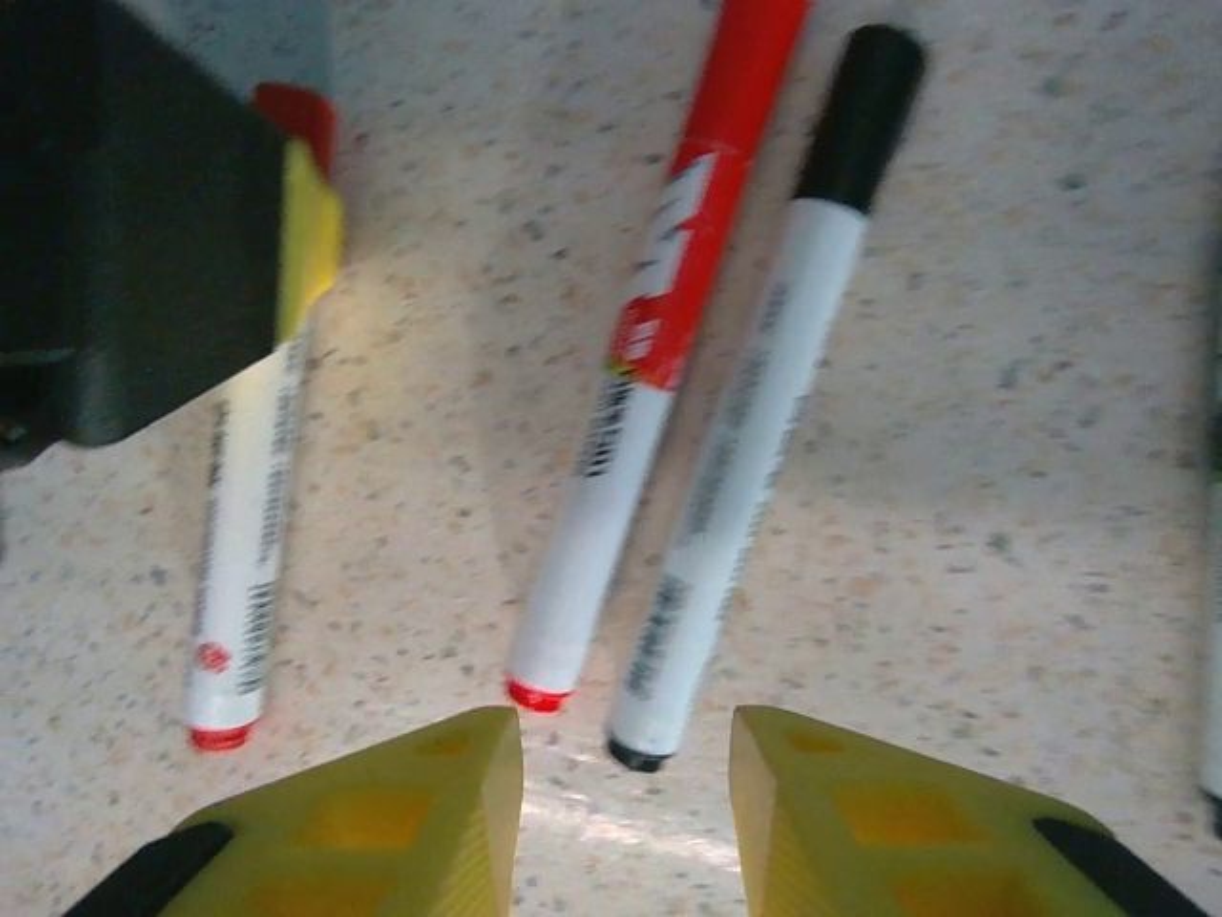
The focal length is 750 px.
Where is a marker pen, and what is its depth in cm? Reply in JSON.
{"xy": [881, 71], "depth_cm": 12.8}
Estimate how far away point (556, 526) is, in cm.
14.8
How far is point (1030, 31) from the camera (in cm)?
13.5
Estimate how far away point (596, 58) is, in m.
0.151
